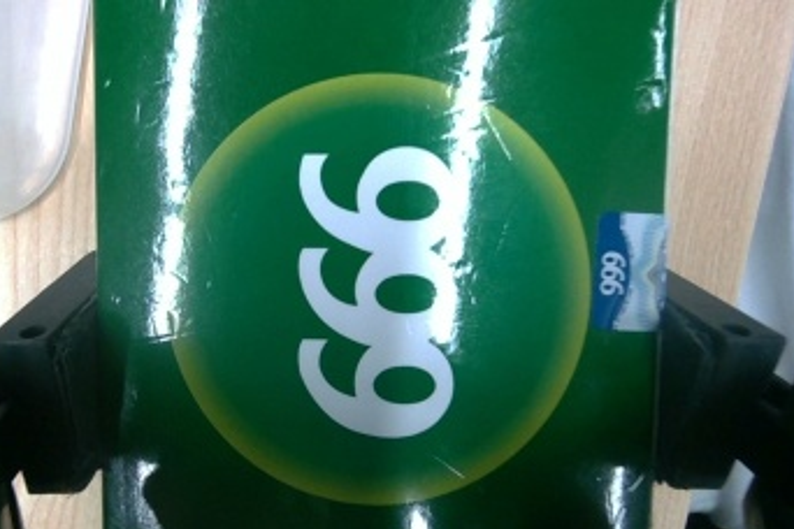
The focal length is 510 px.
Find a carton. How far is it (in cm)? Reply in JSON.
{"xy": [377, 140], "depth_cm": 6.9}
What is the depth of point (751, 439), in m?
0.07
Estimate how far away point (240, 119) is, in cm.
6.9
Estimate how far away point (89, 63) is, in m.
0.14
